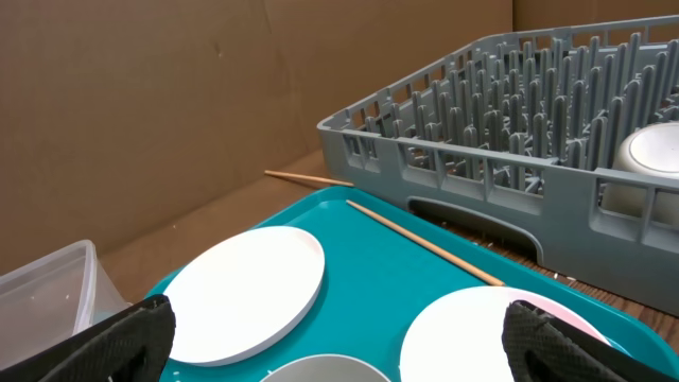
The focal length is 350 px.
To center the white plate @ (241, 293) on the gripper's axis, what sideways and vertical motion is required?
Left: 10.6 cm, then down: 18.7 cm.
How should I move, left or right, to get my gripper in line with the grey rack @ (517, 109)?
Right.
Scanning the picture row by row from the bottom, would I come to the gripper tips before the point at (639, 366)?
No.
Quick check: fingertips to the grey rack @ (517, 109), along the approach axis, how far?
36.7 cm.
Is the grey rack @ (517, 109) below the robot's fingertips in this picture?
No.
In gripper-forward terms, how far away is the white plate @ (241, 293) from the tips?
21.2 cm.
